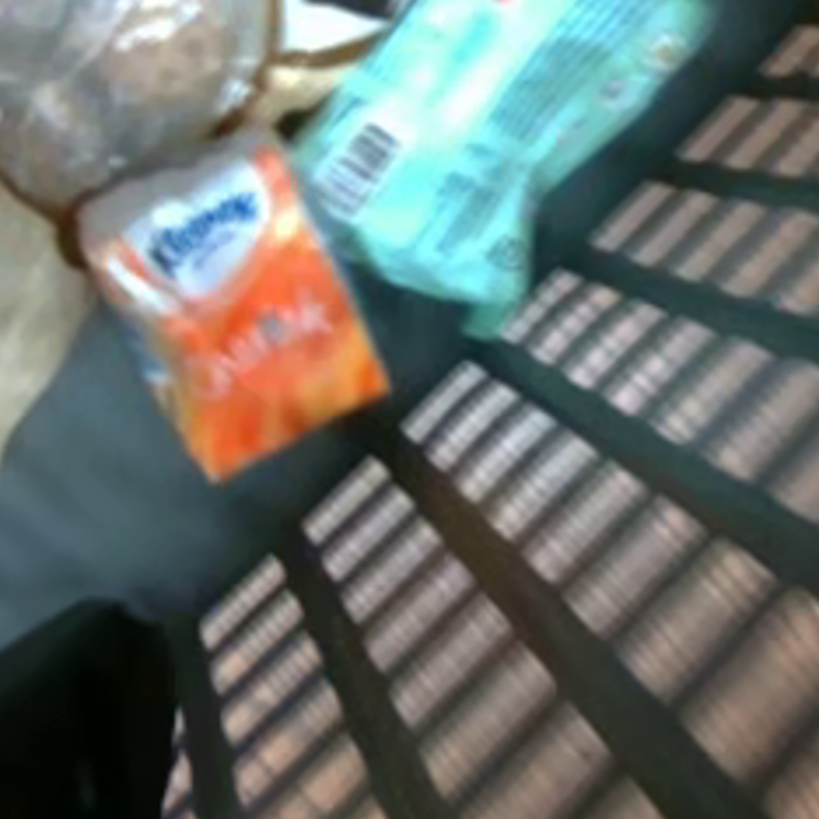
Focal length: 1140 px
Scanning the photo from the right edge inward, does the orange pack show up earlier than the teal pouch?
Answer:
no
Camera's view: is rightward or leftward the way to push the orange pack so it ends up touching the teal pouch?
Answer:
rightward
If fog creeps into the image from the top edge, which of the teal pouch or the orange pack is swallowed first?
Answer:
the teal pouch
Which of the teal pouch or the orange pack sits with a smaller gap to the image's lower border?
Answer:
the orange pack
